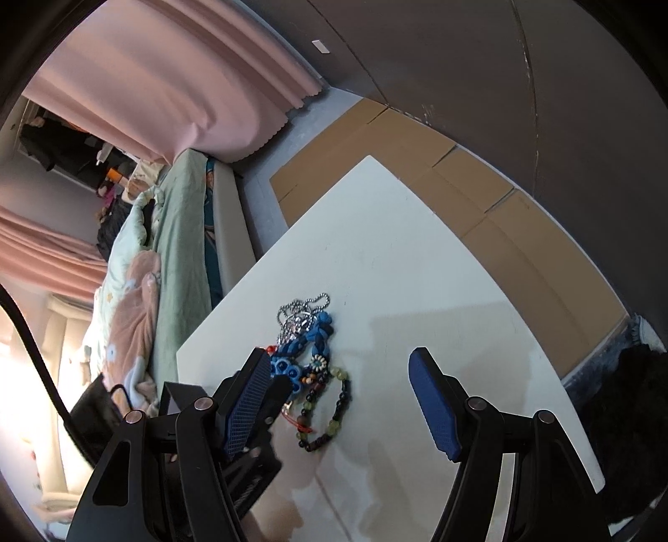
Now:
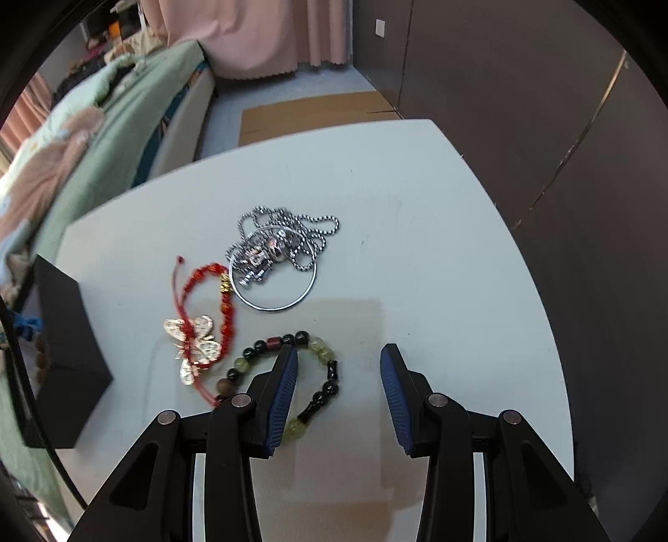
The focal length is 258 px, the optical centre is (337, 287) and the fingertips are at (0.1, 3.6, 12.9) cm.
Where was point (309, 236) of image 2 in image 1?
[313, 313]
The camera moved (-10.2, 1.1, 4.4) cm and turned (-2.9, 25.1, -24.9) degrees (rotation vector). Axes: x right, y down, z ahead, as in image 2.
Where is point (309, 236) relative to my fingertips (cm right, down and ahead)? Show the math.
In image 1: (313, 313)
Lens distortion: small
Without the rotation = (313, 313) rotated by (2.9, -25.1, 24.9) degrees = (182, 262)
Parallax in x = 182 - 309 = -127 px
Pixels from centre = 182 - 337 = -155 px
Depth = (focal length * move right - pixels from centre * move ahead) / parallax = (258 * (-10.2) - (-155) * 4.4) / (-127) = (-2631.6 - (-682)) / (-127) = -1949.6 / (-127) = 15.4 cm
Right of the camera = (x - centre x) * depth / focal length = (309 - 337) * 15.4 / 258 = -1.7 cm
Down from the camera = (y - centre y) * depth / focal length = (236 - 287) * 15.4 / 258 = -3.0 cm
From the fingertips = (right, down, depth) - fingertips = (-1.7, -3.0, 15.4) - (0.1, 3.6, 12.9) = (-1.8, -6.6, 2.5) cm
If I closed now, would that point be between the fingertips? no
